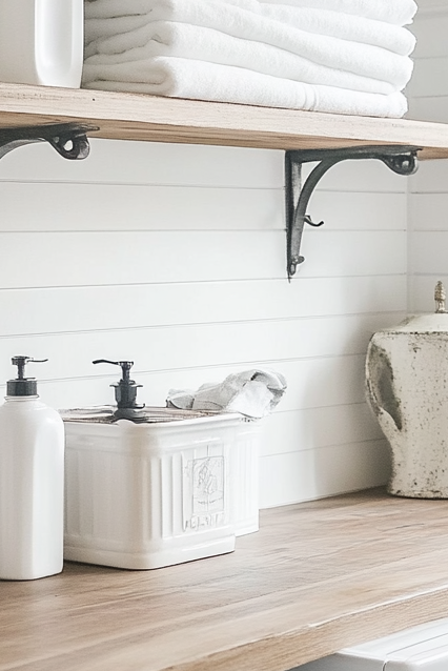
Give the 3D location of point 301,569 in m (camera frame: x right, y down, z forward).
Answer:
(0.10, 0.29, 1.78)

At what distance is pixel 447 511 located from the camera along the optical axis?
7.42 ft

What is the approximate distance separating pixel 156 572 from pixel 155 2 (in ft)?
2.27

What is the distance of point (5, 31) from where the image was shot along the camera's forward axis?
1610 mm

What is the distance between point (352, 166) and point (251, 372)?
59 centimetres

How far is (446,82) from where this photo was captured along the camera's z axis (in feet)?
8.31

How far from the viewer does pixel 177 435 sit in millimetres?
1787

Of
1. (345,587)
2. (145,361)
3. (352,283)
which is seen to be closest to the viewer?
(345,587)

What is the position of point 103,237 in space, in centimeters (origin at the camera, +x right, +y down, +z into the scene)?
(-17, -14, 199)

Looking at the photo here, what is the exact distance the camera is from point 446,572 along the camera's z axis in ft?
5.80

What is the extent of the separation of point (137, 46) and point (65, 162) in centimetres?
26

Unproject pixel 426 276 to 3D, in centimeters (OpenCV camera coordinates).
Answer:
(37, -11, 259)

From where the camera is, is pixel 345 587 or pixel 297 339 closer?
pixel 345 587

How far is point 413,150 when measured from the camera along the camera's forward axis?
7.22 ft

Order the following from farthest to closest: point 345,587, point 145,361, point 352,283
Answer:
point 352,283 > point 145,361 > point 345,587

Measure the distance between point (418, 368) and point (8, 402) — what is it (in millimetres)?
873

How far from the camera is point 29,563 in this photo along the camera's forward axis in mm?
1704

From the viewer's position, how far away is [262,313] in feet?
7.46

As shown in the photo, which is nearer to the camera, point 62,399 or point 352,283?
point 62,399

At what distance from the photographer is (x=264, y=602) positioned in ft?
5.21

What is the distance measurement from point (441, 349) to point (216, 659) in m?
1.06

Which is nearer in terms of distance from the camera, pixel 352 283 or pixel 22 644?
pixel 22 644

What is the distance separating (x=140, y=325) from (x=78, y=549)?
0.38 meters
